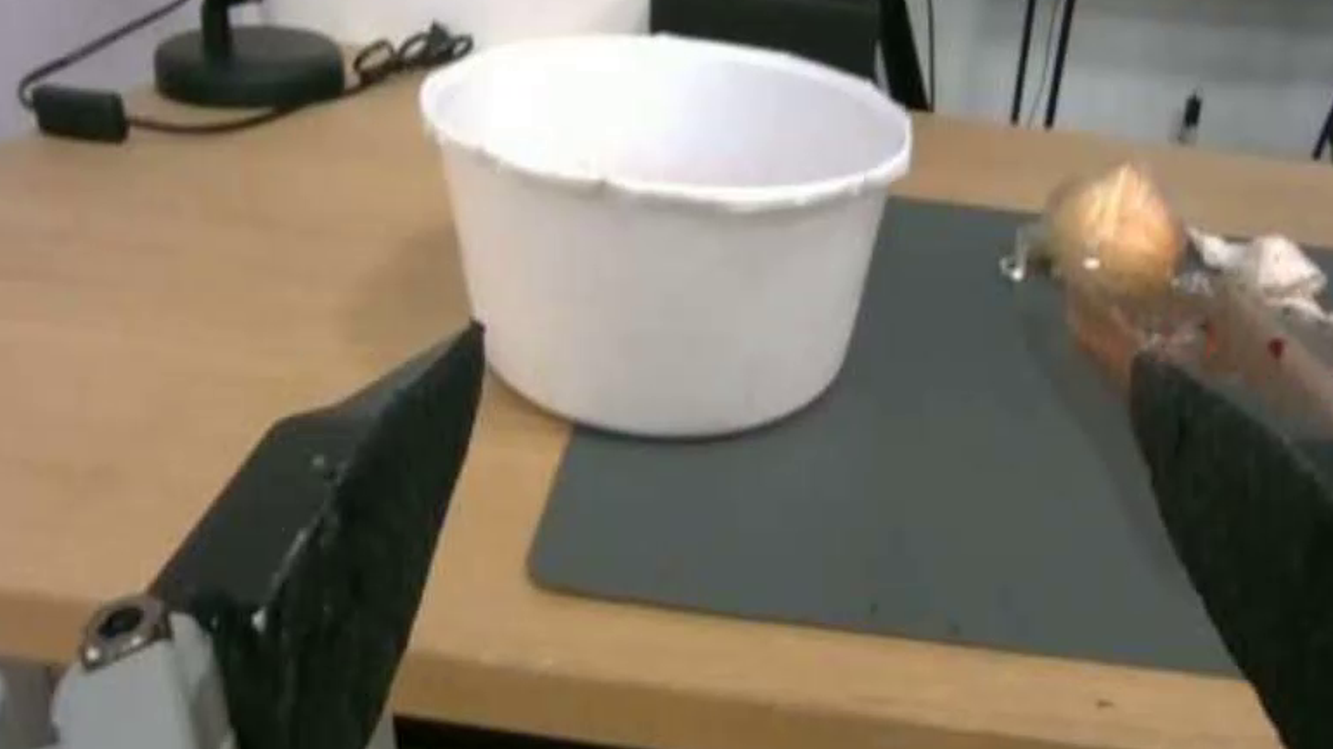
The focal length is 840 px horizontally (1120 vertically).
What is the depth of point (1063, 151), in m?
0.793
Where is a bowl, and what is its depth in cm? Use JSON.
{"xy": [670, 230], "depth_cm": 32.7}
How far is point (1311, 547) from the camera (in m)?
0.093
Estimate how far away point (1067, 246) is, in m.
0.528
